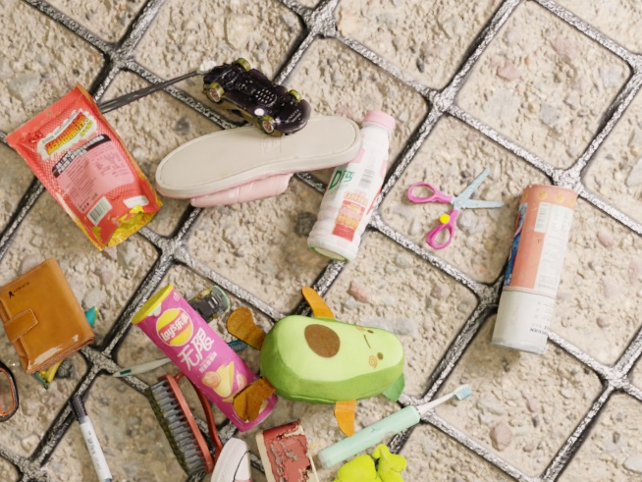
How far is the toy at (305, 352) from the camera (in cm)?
116.7
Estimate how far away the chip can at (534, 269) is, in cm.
117.6
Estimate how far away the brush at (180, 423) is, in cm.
120.9
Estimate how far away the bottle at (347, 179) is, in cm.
118.8
